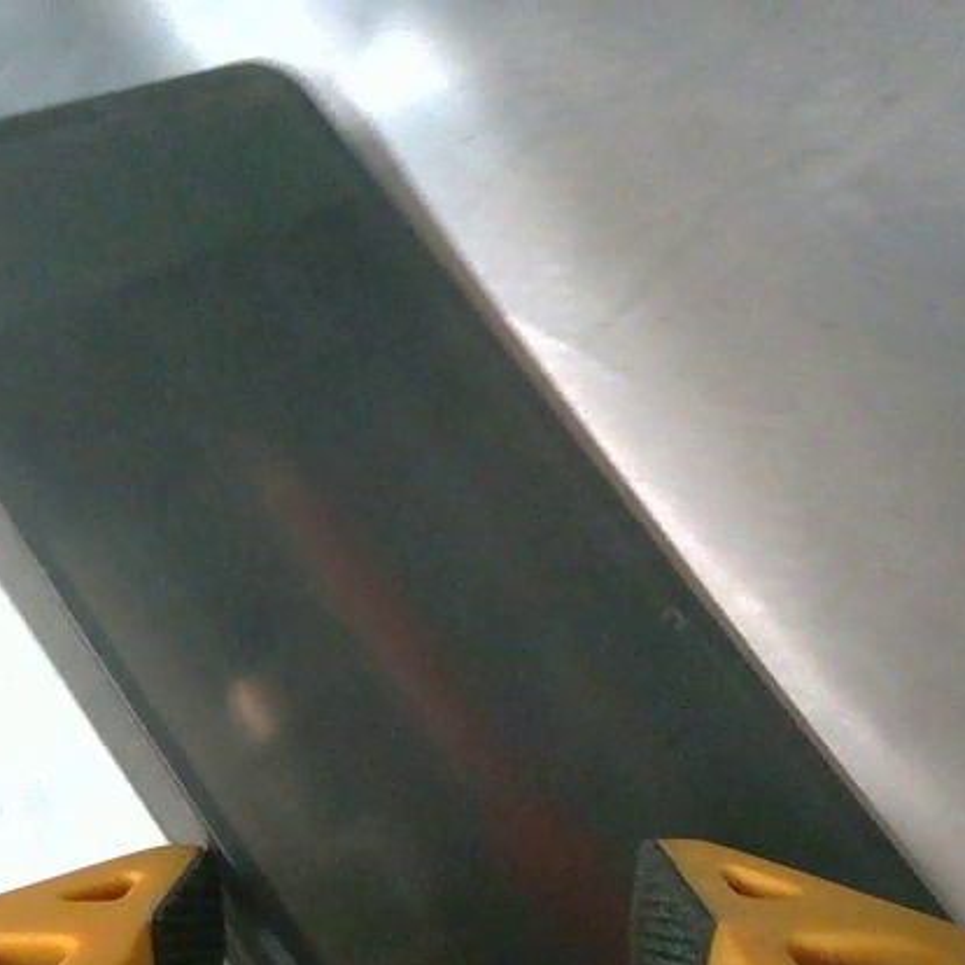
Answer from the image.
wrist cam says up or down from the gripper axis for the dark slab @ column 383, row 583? up
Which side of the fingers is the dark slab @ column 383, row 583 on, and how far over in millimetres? left: 5 millimeters
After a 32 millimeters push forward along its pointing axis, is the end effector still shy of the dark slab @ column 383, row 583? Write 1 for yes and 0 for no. 0
